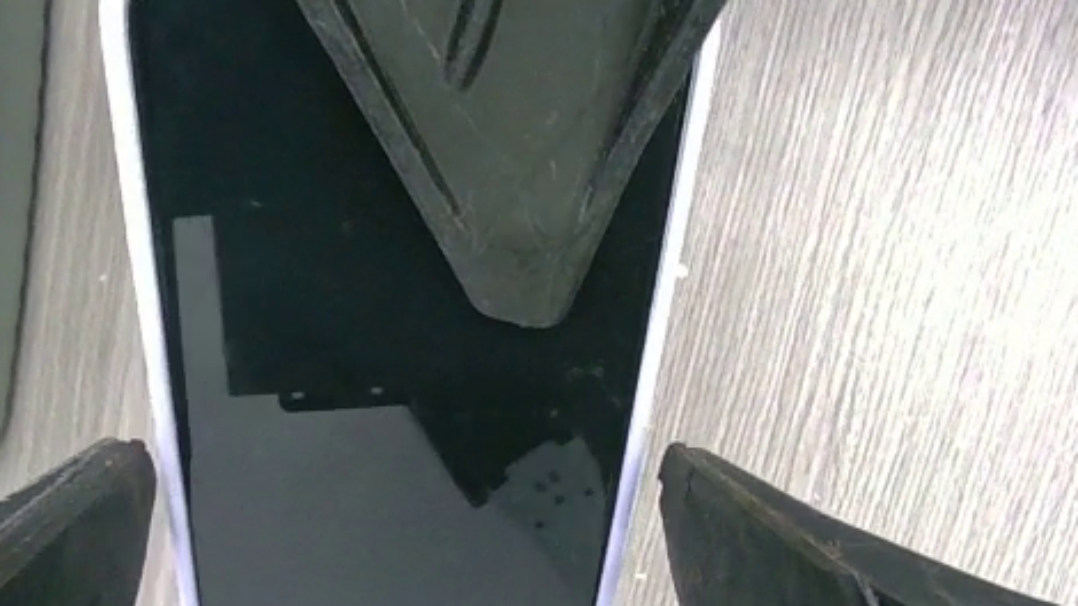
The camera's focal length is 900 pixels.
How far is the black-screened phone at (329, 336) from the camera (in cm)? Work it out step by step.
Real size ≈ 7.5 cm
Edges: (138, 308), (655, 384)
Size in pixels = √((655 - 138)² + (384 - 308)²) = 523 px
Depth = focal length · real size / size in pixels = 900 · 7.5 / 523 = 12.9 cm
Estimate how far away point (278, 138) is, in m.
0.113
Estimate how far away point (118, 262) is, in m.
0.405
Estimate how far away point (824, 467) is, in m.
0.309
